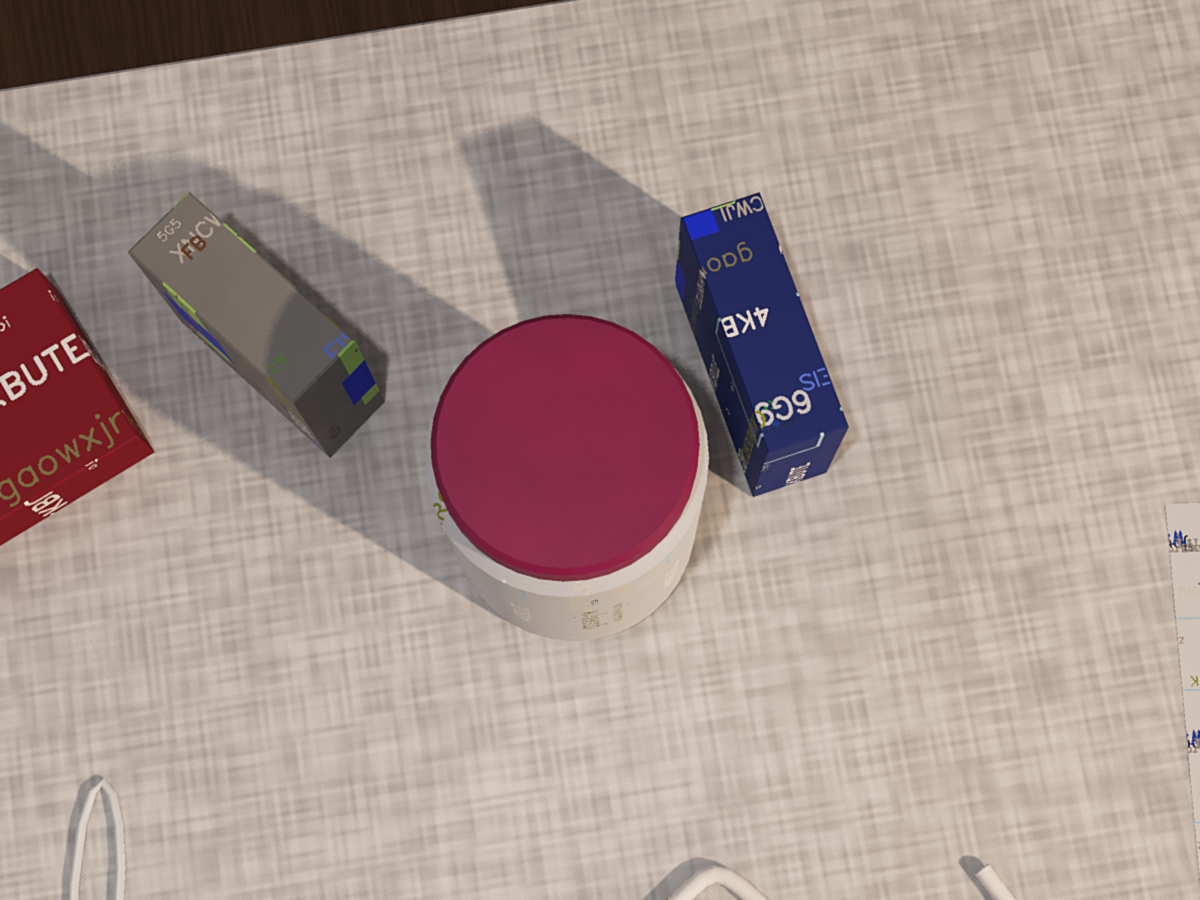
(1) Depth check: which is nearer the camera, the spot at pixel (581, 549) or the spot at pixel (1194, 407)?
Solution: The spot at pixel (581, 549).
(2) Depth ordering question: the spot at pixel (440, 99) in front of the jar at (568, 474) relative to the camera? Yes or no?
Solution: No.
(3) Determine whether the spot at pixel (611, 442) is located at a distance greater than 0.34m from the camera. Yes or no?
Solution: Yes.
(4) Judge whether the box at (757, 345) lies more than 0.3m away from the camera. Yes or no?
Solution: Yes.
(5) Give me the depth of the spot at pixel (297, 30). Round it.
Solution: Around 1.70m.
